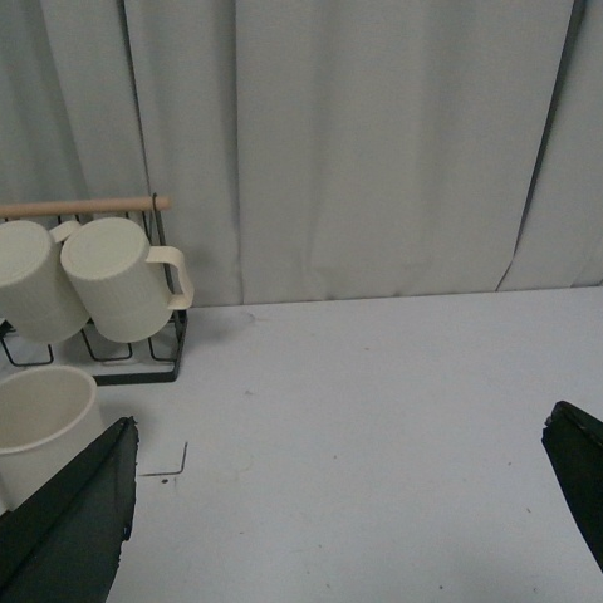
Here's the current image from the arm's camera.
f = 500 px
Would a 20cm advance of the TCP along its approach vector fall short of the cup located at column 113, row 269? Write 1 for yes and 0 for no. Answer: 1
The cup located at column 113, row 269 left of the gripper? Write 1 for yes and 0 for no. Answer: 1
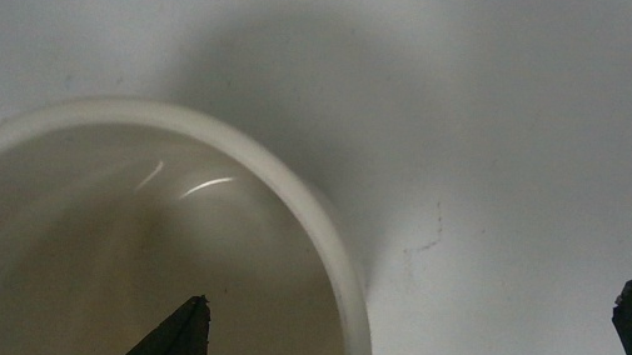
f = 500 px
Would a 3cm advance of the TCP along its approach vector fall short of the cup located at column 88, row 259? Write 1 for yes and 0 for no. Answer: 1
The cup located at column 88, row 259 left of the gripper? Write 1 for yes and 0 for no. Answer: 1
